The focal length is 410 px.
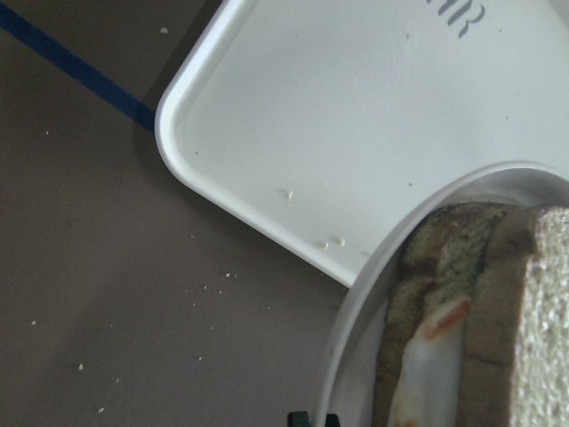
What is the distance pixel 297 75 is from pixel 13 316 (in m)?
0.20

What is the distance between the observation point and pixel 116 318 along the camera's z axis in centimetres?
22.7

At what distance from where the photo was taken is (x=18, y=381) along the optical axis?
213 millimetres

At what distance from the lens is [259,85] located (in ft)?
0.77

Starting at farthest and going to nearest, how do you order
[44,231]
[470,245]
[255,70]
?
[255,70]
[44,231]
[470,245]

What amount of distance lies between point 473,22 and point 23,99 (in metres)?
0.28

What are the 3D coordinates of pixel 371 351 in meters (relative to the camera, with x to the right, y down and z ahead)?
(0.035, 0.055, 0.169)

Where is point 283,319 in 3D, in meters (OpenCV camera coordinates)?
(-0.001, 0.066, 0.262)

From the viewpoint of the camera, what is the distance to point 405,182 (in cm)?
27.9

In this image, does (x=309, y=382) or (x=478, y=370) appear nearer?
(x=478, y=370)

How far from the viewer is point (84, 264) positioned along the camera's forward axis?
217mm

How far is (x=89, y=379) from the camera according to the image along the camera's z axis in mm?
226

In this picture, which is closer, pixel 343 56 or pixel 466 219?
pixel 466 219

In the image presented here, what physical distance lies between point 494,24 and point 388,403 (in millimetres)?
265

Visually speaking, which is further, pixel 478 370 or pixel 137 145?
pixel 137 145

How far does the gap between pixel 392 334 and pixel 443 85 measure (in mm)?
189

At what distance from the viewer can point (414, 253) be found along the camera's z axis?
16.5 centimetres

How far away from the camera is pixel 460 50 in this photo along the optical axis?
0.918ft

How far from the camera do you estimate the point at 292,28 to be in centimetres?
23.7

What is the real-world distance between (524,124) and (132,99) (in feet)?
0.90

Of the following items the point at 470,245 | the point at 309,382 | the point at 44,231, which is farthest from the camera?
the point at 309,382

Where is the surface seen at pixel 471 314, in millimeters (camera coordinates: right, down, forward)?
(64, 34, 141)

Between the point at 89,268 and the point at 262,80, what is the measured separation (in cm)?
13.9
